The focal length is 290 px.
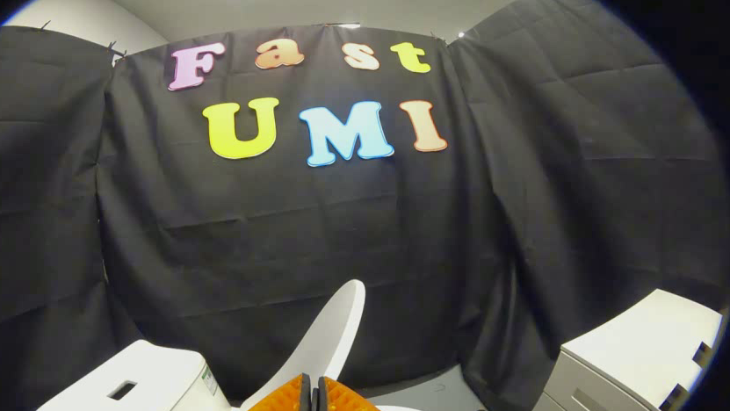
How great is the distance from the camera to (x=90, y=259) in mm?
685

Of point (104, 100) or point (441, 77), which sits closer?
point (104, 100)

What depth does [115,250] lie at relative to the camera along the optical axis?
2.628 feet

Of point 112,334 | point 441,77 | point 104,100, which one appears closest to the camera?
point 112,334

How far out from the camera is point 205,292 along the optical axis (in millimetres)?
949

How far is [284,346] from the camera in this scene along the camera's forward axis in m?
0.999

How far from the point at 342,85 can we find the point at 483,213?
912mm

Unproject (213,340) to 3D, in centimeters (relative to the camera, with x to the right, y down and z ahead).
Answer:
(-60.4, 61.0, 92.1)

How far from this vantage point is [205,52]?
1.135 meters

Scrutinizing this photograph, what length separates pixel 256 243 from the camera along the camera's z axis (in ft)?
3.415

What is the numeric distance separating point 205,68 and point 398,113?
3.163ft

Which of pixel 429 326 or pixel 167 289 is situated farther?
pixel 429 326

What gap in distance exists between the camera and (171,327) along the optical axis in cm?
86.9

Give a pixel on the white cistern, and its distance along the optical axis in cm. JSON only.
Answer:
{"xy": [135, 400], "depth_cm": 21.1}

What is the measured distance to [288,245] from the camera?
42.13 inches

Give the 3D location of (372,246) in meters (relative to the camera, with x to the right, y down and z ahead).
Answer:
(0.033, 0.185, 1.142)

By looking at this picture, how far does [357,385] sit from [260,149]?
125.8 cm

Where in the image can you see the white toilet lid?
(325,338)

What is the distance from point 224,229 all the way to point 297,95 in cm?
75.2
